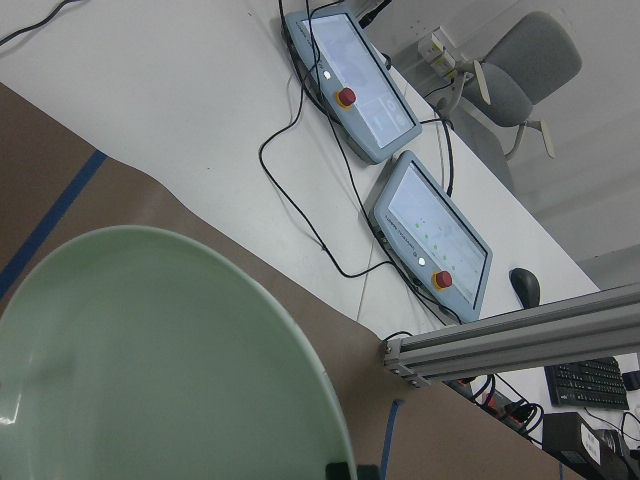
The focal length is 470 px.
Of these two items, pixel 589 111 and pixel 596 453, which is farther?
pixel 589 111

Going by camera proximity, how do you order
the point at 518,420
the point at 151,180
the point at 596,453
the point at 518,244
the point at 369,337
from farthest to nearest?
the point at 518,244 → the point at 596,453 → the point at 518,420 → the point at 369,337 → the point at 151,180

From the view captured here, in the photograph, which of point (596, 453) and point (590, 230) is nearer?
point (596, 453)

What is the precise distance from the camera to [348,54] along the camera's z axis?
872 millimetres

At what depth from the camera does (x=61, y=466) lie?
21.8 cm

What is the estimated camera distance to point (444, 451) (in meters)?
0.568

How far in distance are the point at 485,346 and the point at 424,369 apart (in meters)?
0.093

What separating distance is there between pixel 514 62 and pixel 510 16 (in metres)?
0.324

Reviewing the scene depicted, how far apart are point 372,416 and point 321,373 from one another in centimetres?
34.6

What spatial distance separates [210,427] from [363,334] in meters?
0.349

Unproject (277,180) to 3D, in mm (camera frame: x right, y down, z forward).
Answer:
(-63, -91, 681)

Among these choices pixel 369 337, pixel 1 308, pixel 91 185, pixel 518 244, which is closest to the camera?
pixel 1 308

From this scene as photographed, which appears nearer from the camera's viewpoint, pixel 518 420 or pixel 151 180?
pixel 151 180

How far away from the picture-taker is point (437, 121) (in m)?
1.088

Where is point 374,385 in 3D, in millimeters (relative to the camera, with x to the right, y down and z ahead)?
(61, 161, 524)

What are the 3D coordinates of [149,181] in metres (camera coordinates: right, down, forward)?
(-0.154, -0.055, 0.419)

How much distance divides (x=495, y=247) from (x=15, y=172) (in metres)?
0.966

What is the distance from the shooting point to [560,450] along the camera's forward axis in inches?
35.56

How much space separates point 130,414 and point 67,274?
7.1 centimetres

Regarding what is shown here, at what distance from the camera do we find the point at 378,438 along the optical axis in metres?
0.504

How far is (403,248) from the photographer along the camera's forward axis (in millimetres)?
777

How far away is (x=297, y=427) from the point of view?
0.648 feet

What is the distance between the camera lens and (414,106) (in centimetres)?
103.7
